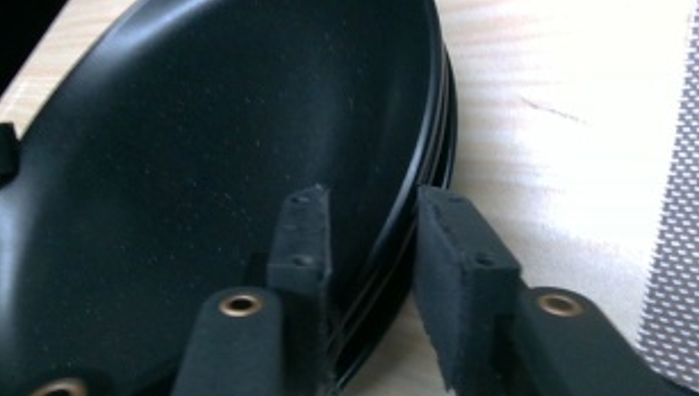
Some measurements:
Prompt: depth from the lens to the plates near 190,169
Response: 204 millimetres

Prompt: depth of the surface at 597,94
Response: 151 millimetres

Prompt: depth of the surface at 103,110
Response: 234 millimetres

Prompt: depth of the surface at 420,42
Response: 125 millimetres

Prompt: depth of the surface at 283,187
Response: 173 millimetres

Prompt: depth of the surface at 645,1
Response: 157 millimetres

